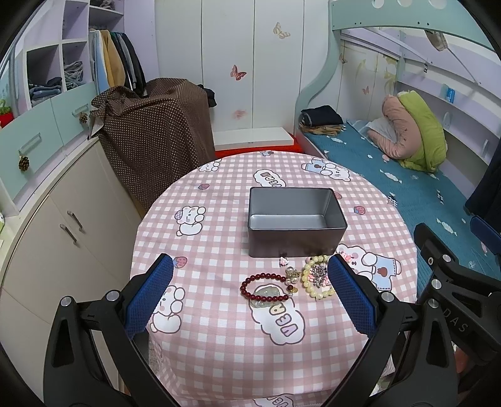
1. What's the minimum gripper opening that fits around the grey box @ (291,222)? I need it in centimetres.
approx. 11.6 centimetres
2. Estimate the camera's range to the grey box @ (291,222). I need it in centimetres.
approx. 34.6 centimetres
